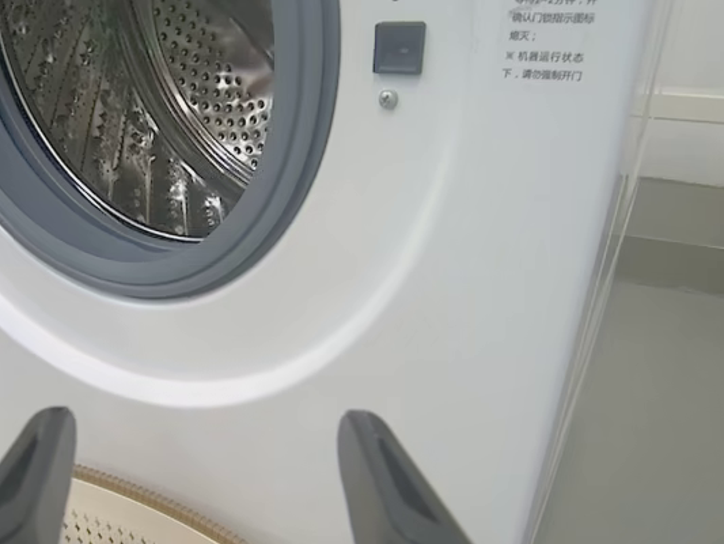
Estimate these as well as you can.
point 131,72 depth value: 74.5 centimetres
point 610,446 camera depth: 79.1 centimetres
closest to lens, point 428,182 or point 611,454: point 428,182
